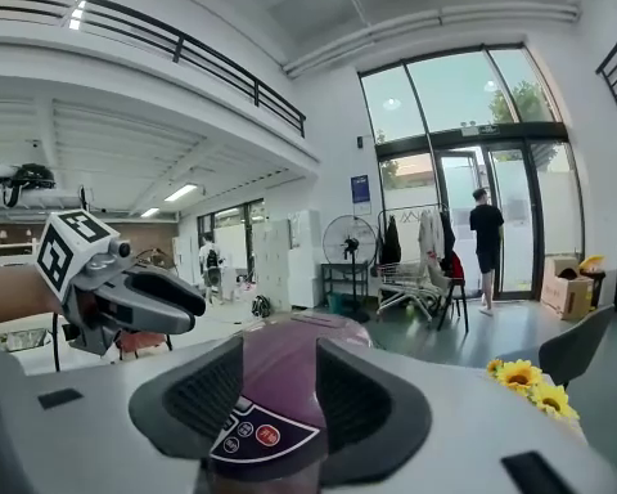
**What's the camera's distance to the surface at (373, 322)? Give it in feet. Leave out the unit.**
8.1

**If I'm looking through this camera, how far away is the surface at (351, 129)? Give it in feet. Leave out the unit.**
10.6

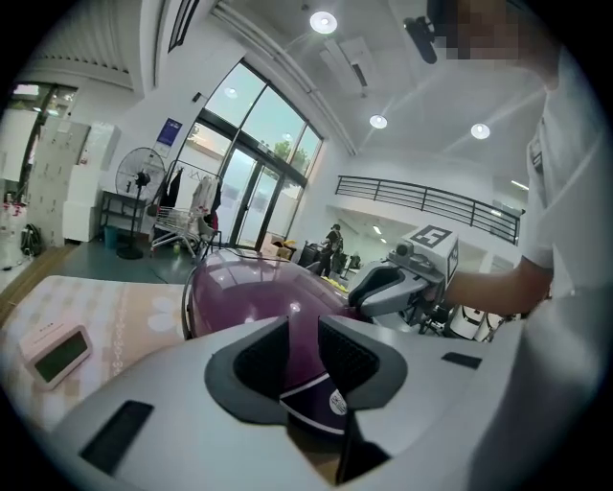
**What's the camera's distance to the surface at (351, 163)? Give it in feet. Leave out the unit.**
16.8

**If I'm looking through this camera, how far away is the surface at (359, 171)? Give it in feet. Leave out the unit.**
15.9

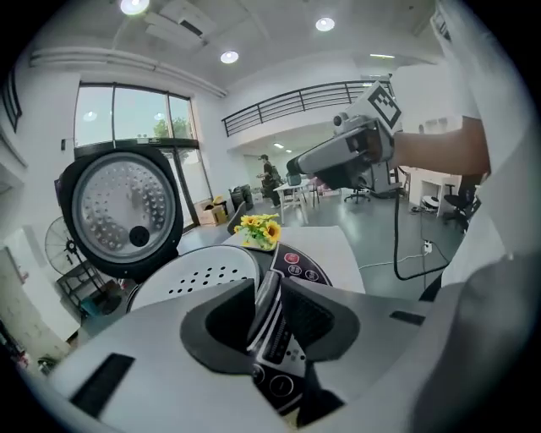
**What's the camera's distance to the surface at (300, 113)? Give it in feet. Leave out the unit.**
11.1

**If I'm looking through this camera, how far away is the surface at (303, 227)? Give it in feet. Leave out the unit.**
2.3

